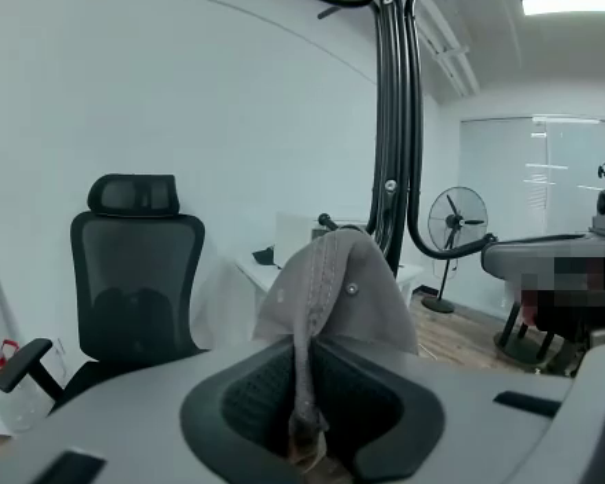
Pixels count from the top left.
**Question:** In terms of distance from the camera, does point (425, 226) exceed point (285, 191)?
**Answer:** Yes.

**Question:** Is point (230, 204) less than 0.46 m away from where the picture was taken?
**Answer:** No.

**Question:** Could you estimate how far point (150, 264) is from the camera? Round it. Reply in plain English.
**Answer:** Roughly 0.68 m.

